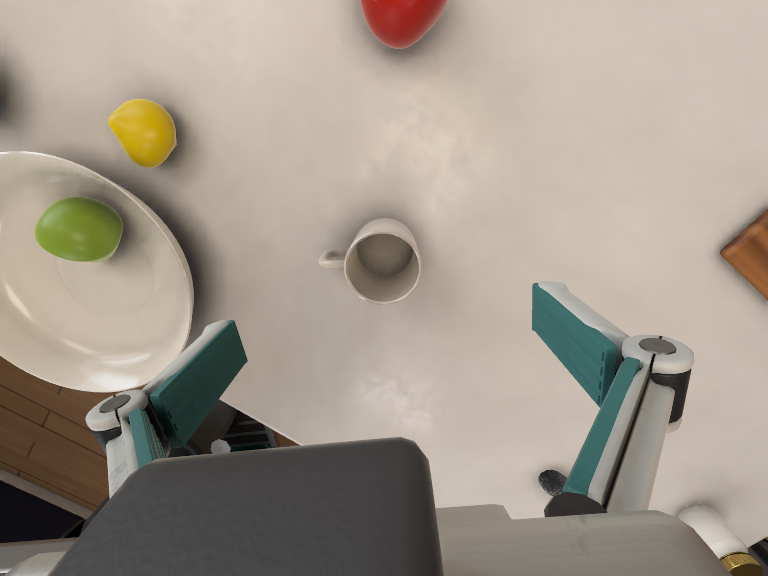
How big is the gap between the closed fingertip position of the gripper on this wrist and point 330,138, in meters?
0.344

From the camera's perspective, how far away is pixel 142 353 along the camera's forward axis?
52.6 centimetres

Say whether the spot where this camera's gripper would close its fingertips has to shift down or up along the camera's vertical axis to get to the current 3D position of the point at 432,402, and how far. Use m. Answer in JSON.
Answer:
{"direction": "down", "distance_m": 0.173}

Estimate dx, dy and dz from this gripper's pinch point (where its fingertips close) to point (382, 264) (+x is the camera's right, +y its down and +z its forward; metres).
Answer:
(-0.001, -0.051, 0.318)

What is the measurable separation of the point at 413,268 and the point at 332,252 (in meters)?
0.108

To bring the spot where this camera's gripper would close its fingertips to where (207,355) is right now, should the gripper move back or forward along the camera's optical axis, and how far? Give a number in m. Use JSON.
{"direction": "back", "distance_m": 0.025}

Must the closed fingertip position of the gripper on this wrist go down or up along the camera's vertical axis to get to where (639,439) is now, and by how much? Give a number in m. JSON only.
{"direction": "down", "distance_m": 0.018}

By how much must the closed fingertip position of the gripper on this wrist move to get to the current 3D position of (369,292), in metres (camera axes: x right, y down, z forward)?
(-0.017, -0.012, 0.258)

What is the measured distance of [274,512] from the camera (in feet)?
0.095

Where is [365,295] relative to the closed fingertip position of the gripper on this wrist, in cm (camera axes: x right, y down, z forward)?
(-2.1, -0.9, 24.4)

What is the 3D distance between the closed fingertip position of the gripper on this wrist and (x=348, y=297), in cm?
34.7

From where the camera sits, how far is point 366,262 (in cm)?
48.9

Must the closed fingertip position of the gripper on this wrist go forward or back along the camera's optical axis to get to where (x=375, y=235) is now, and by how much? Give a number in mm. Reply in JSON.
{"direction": "forward", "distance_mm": 304}

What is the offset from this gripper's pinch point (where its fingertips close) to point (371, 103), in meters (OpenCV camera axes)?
(-0.014, -0.243, 0.252)

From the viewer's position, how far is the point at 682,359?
0.096 meters

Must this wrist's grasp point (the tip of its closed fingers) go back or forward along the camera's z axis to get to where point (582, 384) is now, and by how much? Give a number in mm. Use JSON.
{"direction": "back", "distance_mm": 47}

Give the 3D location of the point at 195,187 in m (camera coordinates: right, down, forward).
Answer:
(-0.252, -0.134, 0.465)

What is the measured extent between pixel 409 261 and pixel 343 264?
0.374 ft

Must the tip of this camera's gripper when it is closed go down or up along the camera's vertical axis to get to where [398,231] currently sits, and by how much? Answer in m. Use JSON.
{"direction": "up", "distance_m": 0.081}

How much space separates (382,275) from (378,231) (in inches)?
4.78
